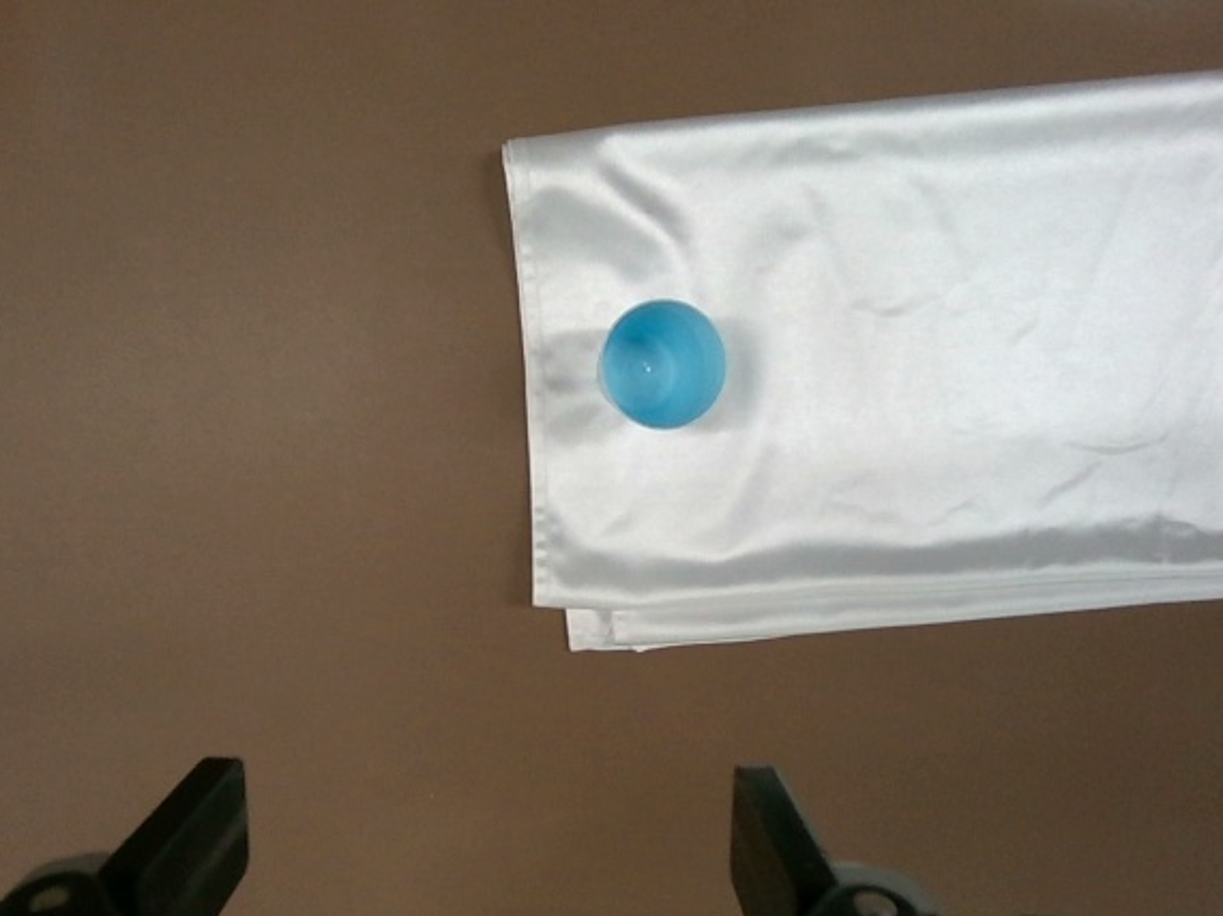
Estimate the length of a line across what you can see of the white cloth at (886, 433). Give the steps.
Real size ≈ 35.0 cm
Opposite edges: (858, 106), (903, 623)
Apparent size = √((903 − 858)² + (623 − 106)²) = 519 px
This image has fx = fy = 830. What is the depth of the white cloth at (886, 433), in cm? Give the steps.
Depth = focal length × real size ÷ apparent size = 830 × 35.0 ÷ 519 = 56.0 cm
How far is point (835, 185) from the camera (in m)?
0.551
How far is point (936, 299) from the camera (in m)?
0.560
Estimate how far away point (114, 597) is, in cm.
59.0
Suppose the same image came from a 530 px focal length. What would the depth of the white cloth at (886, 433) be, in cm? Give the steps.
Depth = focal length × real size ÷ apparent size = 530 × 35.0 ÷ 519 = 35.7 cm
